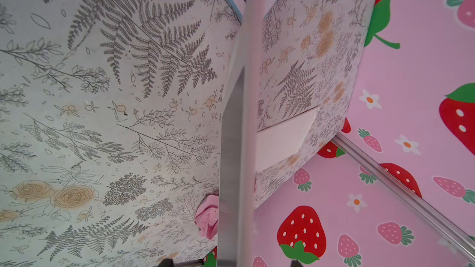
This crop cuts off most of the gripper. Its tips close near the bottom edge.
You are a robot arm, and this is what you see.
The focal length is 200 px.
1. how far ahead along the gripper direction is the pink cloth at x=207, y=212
29.5 centimetres
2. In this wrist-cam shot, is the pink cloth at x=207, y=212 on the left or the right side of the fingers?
Left
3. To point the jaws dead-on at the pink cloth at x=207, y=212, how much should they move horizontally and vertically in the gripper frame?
Left by 6.7 centimetres, then down by 24.1 centimetres
